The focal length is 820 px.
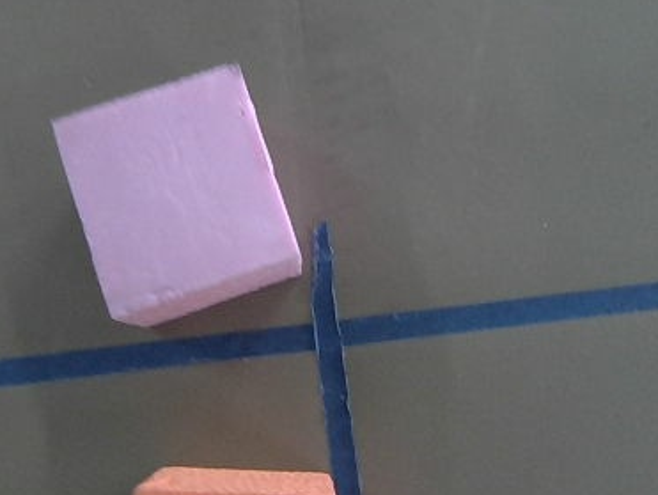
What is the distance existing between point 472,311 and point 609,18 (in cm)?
14.3

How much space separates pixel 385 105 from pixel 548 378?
12.9 centimetres

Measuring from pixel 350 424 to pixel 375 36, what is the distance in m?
0.161

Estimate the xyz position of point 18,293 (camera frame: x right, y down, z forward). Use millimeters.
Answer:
(-126, 19, 335)

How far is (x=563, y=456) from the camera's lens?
323 mm

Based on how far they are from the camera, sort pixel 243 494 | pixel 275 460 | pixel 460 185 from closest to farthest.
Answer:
pixel 243 494 → pixel 275 460 → pixel 460 185

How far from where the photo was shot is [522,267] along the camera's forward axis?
1.114 ft

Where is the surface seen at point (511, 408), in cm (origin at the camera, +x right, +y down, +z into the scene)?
(7.1, 6.3, 32.5)

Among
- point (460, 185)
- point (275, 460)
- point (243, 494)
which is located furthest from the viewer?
point (460, 185)

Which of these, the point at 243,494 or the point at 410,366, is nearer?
the point at 243,494

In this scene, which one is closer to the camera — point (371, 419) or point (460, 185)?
point (371, 419)

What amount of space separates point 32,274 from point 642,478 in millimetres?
254

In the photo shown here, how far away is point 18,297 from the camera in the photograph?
0.334 meters

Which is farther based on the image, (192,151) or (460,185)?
(460,185)

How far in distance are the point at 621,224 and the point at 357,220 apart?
0.363 ft

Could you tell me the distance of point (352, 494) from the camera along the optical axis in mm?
319

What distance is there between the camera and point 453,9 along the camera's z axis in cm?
35.2

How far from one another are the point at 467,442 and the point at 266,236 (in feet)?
0.396

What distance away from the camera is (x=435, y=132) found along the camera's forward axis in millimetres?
347

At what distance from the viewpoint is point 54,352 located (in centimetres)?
33.0

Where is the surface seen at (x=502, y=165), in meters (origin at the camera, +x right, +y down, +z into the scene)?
(0.073, -0.035, 0.348)

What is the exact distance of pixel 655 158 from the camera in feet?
1.150

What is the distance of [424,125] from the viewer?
347mm
